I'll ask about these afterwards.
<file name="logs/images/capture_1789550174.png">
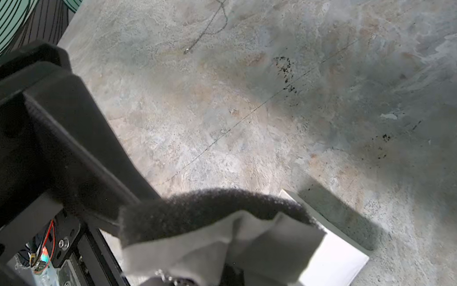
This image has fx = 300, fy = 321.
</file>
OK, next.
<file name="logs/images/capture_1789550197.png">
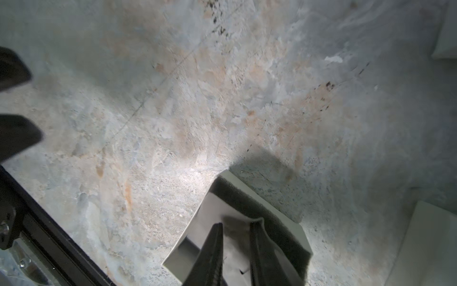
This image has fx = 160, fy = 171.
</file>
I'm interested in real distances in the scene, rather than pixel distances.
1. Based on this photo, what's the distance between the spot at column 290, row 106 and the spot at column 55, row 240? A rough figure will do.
Approx. 302 millimeters
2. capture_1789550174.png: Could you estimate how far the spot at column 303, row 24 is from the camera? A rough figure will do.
Approx. 306 millimeters
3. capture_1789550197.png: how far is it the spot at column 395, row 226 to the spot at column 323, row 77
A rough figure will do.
Approx. 107 millimeters
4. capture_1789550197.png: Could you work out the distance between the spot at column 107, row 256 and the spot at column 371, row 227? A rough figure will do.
Approx. 253 millimeters
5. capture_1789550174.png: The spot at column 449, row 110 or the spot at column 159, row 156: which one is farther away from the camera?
The spot at column 159, row 156
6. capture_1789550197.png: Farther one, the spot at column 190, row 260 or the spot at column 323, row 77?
The spot at column 323, row 77
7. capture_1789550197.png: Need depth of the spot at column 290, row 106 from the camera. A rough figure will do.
Approx. 120 millimeters
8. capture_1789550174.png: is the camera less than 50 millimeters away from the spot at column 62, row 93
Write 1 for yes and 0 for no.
0
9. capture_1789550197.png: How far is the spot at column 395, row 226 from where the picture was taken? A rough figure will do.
Approx. 109 millimeters
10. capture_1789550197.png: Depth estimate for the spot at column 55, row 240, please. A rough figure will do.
Approx. 194 millimeters
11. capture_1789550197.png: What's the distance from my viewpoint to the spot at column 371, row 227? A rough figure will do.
Approx. 112 millimeters
